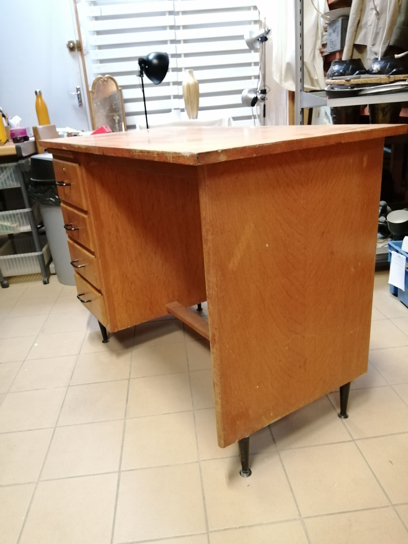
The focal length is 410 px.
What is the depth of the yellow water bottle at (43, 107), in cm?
258.0
